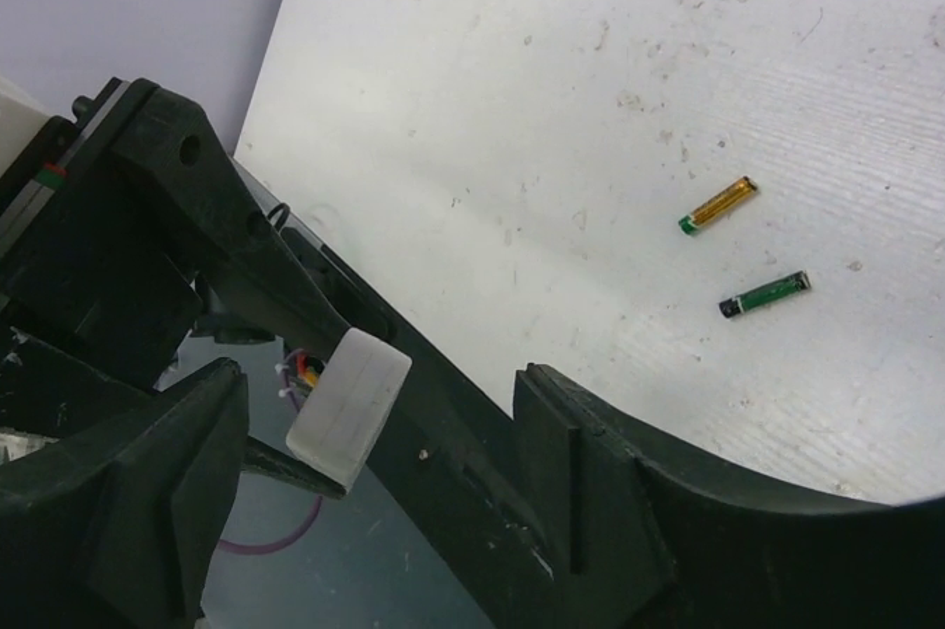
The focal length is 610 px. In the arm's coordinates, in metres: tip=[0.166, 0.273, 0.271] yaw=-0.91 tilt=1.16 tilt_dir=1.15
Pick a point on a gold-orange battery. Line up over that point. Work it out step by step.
Gold-orange battery: pixel (740, 188)
Spot straight below the gripper: (397, 365)
Offset right in the image ≈ 0.003 m
Offset up in the image ≈ 0.085 m
Image right, in the arm's axes = (cos(yaw), sin(yaw)) = (cos(-0.91), sin(-0.91)) = (0.614, -0.790)
Image up, in the arm's axes = (-sin(yaw), cos(yaw)) = (0.790, 0.614)
Move = offset right × image right + offset up × image up = 0.003 × (0.614, -0.790) + 0.085 × (0.790, 0.614) = (0.069, 0.050) m
New position = tip + move = (0.166, 0.273) + (0.069, 0.050) = (0.235, 0.323) m
Distance to move = √(0.069² + 0.050²) = 0.085 m
Lined up before moving (within 0.02 m)? 0.085 ≥ 0.02, so no
